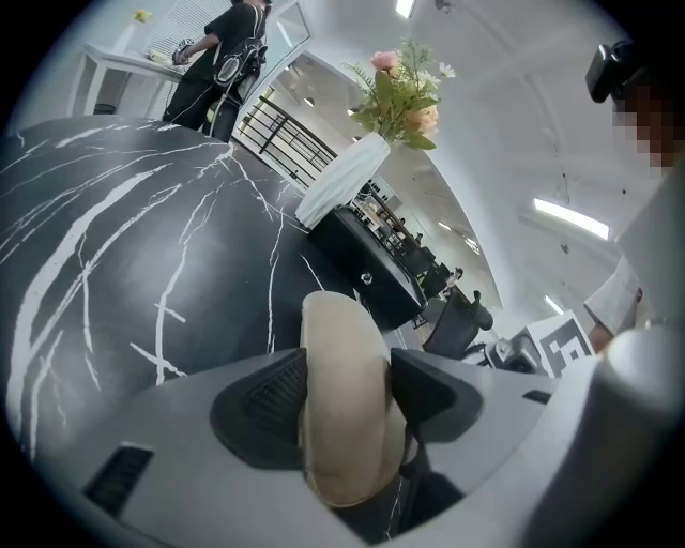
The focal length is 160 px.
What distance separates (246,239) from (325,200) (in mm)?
156

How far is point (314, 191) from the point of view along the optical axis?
272 millimetres

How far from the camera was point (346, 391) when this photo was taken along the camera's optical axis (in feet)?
0.243

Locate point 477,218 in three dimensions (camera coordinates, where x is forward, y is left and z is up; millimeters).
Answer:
(2631, -2679, 1070)

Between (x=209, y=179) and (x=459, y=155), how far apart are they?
3.526 m

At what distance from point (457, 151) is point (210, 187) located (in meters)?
3.516

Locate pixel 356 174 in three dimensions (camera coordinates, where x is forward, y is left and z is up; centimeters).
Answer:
(24.8, -2.0, 16.4)

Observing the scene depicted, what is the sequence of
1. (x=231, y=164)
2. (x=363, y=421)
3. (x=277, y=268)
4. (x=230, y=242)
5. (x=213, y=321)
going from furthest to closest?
(x=231, y=164) → (x=277, y=268) → (x=230, y=242) → (x=213, y=321) → (x=363, y=421)

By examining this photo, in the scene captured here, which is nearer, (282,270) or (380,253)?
(282,270)

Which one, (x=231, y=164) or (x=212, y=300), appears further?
(x=231, y=164)

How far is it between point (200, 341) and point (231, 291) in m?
0.049

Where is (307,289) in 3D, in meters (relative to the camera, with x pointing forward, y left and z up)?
(0.195, 0.046, -0.022)

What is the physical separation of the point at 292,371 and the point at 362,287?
0.220 m

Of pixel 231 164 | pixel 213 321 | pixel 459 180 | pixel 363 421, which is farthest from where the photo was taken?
pixel 459 180

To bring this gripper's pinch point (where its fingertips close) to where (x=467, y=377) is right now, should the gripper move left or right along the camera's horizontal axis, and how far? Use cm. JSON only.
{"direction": "right", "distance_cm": 3.7}

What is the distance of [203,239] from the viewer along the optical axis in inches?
4.82

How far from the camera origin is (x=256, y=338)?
0.111m

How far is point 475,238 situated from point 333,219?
12.864 ft

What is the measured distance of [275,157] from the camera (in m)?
2.634

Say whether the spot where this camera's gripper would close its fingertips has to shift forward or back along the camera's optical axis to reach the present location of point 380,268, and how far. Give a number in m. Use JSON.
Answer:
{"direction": "forward", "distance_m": 0.156}

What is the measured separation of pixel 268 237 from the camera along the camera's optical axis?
19.9cm

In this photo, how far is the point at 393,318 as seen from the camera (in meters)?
0.294

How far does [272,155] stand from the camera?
8.387ft

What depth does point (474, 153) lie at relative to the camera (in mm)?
2052

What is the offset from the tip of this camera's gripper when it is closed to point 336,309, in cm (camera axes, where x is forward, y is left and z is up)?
(0.1, 1.4, 2.7)

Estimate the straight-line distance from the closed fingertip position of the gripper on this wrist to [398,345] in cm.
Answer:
20.6

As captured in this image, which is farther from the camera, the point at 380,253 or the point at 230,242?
the point at 380,253
